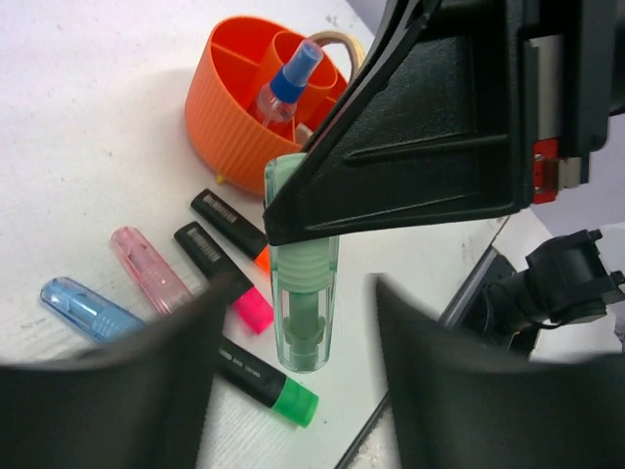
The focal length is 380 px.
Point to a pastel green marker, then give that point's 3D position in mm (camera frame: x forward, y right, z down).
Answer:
(305, 283), at (141, -5, 17)

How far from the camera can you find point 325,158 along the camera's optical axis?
0.121 metres

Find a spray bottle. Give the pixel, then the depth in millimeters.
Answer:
(290, 80), 262 millimeters

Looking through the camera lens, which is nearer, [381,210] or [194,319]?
[194,319]

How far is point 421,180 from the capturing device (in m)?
0.122

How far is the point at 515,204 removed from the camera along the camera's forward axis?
0.380 ft

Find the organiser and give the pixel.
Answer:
(234, 107)

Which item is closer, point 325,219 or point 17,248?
point 325,219

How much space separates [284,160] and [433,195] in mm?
53

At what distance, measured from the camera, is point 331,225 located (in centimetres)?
12.7

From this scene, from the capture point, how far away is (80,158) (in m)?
0.295

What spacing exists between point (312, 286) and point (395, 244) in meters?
0.328

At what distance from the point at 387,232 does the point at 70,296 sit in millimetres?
328

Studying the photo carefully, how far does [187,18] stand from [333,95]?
0.727 feet

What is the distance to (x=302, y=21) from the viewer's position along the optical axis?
57.9 cm

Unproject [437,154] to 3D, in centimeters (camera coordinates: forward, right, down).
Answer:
(12.0, 3.8, -2.6)

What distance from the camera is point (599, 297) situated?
14.65 inches

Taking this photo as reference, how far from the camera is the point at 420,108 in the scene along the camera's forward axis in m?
0.117

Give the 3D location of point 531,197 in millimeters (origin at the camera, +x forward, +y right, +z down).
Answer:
(117, 66, -12)

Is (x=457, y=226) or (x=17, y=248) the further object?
(x=457, y=226)
